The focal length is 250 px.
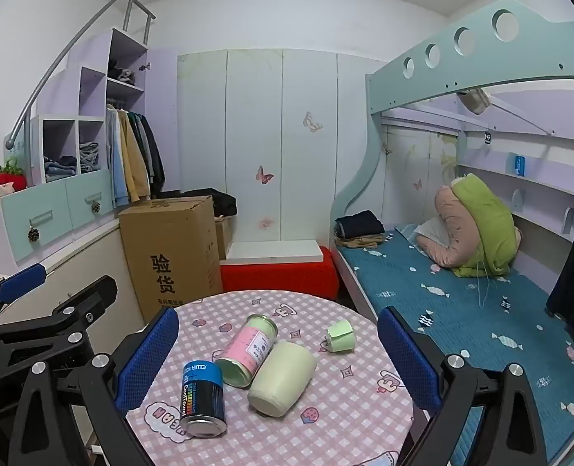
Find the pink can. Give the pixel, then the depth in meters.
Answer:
[248,355], 0.368 meters

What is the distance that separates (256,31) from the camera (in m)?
1.42

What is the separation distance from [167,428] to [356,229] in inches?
62.24

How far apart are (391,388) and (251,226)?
65.04 inches

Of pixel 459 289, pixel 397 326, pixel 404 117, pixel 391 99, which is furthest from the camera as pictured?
pixel 404 117

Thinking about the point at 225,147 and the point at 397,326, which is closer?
the point at 397,326

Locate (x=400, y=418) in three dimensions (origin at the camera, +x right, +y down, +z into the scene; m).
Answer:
(0.179, 0.287, 0.281)

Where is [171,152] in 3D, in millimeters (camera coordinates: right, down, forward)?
(-828, -586, 1614)

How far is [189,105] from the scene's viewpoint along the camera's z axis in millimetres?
1574

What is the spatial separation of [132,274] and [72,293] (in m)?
0.47

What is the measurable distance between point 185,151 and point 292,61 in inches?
40.55

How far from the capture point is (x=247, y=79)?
5.076ft

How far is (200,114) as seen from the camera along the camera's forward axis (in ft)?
5.26

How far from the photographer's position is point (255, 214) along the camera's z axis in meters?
1.87

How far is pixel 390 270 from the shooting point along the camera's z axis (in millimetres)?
1348

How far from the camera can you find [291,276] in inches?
62.88

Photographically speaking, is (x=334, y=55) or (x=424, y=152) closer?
(x=334, y=55)

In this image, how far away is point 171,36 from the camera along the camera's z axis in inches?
53.25
